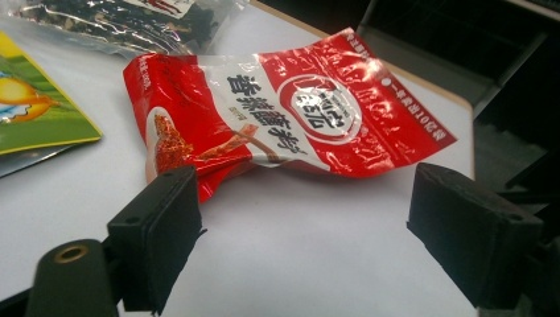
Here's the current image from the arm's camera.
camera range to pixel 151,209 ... 0.067m.
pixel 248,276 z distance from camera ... 0.149m.
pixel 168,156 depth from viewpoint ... 0.157m.
